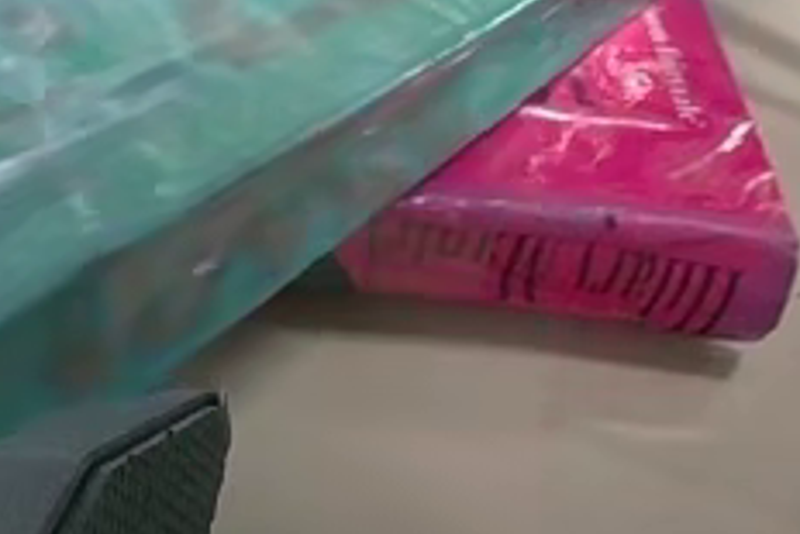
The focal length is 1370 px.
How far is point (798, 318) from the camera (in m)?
0.232
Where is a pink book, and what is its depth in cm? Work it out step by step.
Location: (594, 204)
Opposite edges: (507, 118), (675, 332)
Size in the image = √((675 − 507)² + (332 − 118)²) = 272 px
True size ≈ 4.3 cm
Distance = focal length × true size / size in the image = 1370 × 4.3 / 272 = 21.7 cm
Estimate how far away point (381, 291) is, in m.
0.209
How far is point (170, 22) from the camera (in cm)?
17.1
